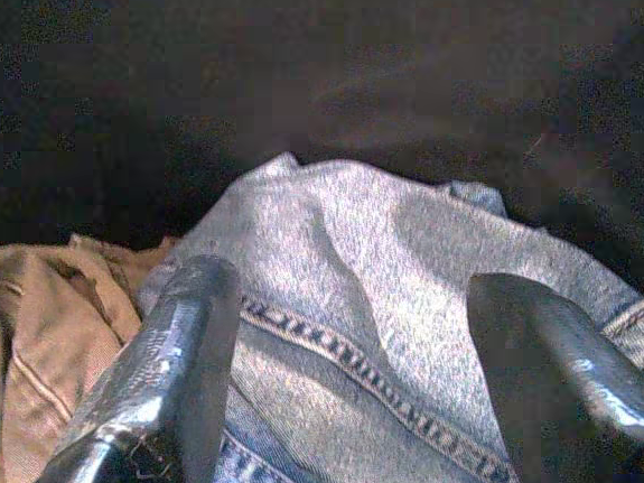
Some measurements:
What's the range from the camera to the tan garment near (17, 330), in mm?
161 mm.
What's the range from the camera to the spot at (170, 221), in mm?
262 mm.
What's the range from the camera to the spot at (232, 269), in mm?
100 mm.
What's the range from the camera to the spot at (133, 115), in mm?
204 mm.
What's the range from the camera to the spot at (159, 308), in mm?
76 mm.
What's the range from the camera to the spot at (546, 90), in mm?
170 mm.
